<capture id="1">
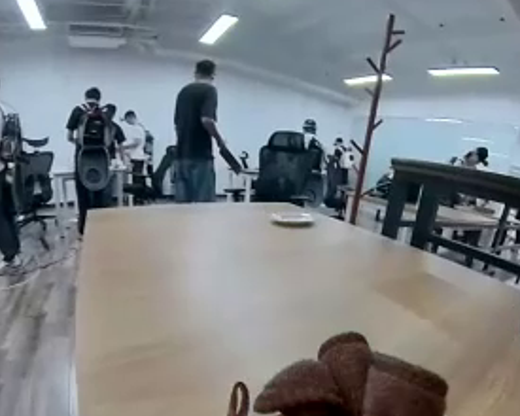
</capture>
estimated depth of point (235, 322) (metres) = 0.3
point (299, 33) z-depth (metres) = 4.9
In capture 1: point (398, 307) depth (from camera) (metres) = 0.4
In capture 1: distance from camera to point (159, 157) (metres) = 5.5
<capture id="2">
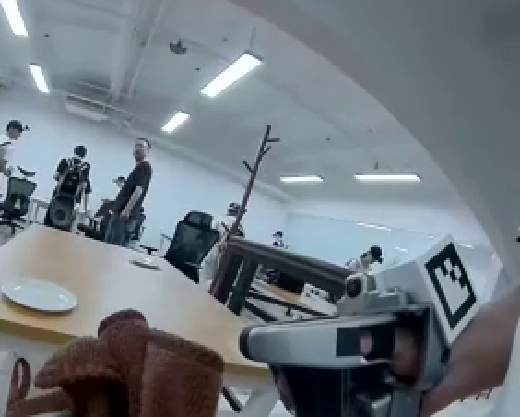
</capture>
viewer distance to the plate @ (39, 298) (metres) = 0.4
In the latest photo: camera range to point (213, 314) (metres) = 0.9
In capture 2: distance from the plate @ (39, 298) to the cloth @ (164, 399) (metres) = 0.5
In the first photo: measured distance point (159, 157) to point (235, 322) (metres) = 5.6
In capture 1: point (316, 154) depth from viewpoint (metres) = 2.4
